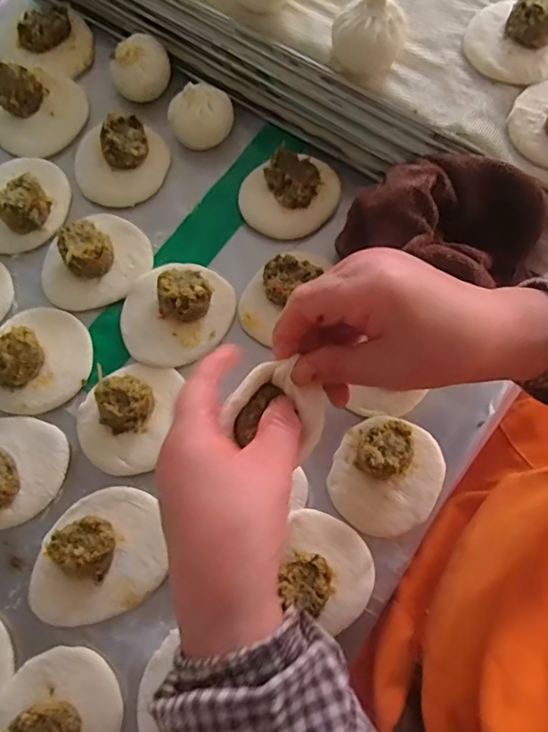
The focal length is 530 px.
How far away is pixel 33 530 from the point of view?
0.391 meters

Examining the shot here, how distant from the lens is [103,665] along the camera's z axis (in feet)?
1.177

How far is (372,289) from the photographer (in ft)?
0.832

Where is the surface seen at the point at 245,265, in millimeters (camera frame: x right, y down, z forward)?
(-24, -88, 472)

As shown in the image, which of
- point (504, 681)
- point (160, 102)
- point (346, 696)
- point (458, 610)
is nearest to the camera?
point (346, 696)

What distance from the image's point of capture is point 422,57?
44.8cm

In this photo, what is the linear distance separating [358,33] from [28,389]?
36.8cm

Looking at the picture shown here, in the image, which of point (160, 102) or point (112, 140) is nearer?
point (112, 140)

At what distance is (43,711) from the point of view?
0.328 m

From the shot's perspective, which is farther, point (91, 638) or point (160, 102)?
point (160, 102)

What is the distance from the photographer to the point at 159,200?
485 millimetres

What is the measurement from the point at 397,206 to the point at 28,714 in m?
0.422

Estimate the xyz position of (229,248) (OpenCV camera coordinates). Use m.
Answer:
(-0.039, -0.103, 0.474)

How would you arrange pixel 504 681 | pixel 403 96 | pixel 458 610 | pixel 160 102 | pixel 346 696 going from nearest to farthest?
pixel 346 696, pixel 504 681, pixel 458 610, pixel 403 96, pixel 160 102

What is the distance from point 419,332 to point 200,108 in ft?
1.051

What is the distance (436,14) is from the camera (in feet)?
1.528

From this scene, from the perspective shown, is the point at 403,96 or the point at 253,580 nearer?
the point at 253,580

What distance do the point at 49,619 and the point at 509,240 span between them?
440 millimetres

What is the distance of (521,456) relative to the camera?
469 mm

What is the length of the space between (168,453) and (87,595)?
19.2 cm

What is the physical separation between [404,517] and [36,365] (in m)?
0.300

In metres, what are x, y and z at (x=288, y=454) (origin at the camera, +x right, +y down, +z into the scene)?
(0.007, 0.043, 0.252)

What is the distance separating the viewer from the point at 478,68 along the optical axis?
0.440m
